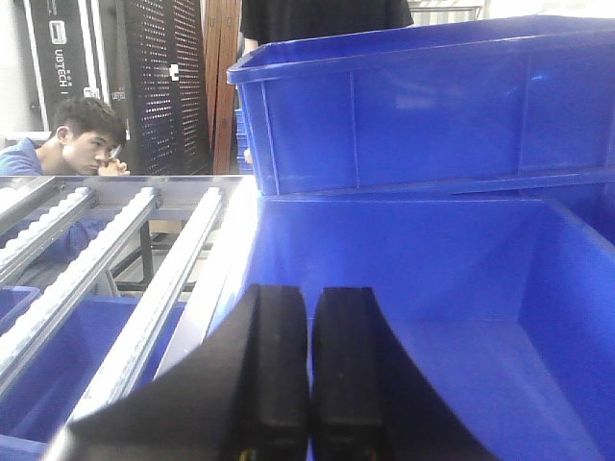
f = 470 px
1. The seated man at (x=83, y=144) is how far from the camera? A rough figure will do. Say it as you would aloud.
one hundred forty-four centimetres
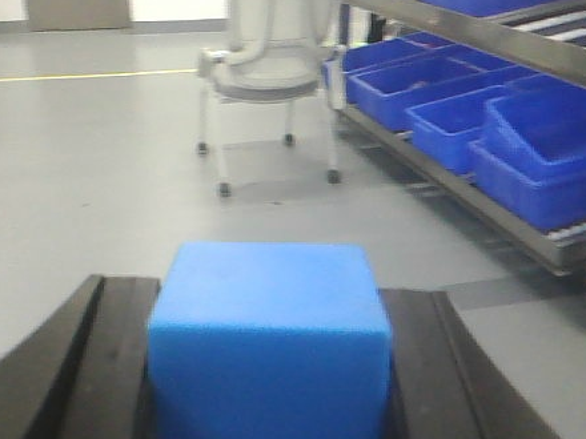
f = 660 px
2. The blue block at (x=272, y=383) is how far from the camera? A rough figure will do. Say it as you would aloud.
nine centimetres
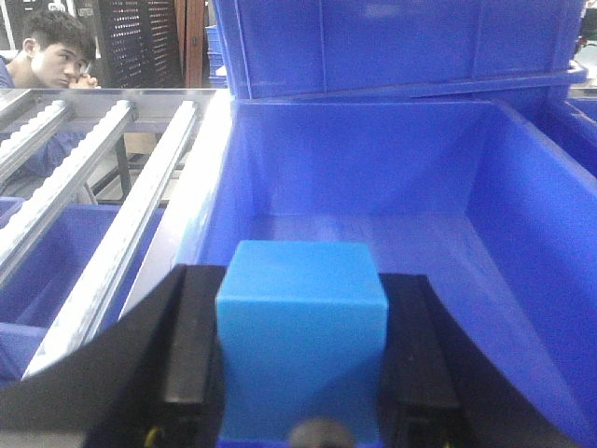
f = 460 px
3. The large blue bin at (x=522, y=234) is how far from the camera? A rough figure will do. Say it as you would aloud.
fifty centimetres
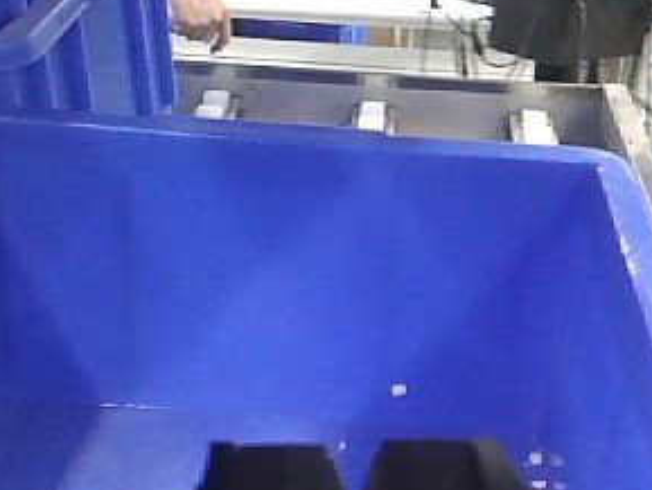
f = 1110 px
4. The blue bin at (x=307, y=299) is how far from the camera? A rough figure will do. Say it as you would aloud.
fifty-eight centimetres
